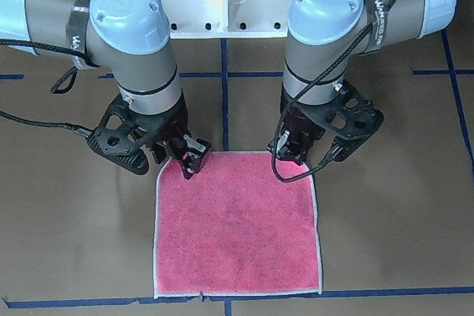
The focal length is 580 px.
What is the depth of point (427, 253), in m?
0.878
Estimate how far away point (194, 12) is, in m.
1.023
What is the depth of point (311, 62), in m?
0.652
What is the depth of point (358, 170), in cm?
92.9
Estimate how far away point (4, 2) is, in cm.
62.8
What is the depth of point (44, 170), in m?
0.906
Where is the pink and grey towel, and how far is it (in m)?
(225, 224), 0.884 m
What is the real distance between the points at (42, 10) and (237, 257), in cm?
41.4
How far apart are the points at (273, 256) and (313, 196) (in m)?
0.119
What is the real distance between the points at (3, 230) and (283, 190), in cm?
42.2
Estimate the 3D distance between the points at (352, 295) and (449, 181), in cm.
25.3
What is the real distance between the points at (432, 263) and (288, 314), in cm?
23.4
